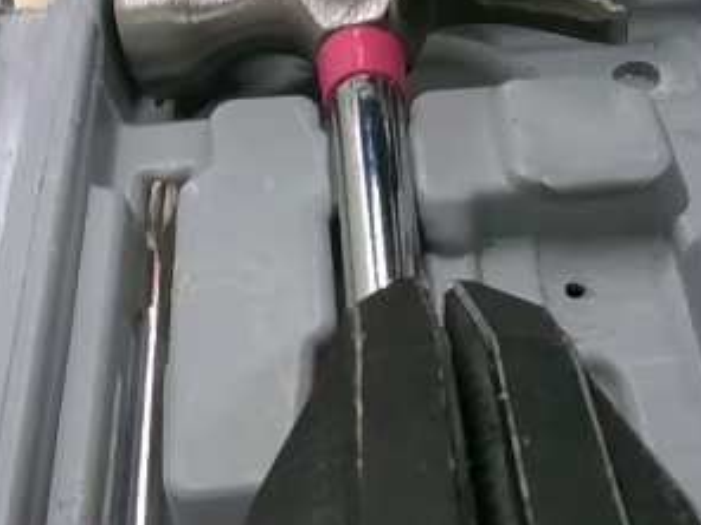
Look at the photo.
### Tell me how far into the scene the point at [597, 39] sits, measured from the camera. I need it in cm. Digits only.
14.9

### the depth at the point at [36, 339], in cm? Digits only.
11.1

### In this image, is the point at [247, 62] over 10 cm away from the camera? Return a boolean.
True

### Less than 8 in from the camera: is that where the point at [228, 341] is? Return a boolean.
True

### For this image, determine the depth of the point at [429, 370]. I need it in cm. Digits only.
8.3

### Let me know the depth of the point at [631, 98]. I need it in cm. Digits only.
12.9

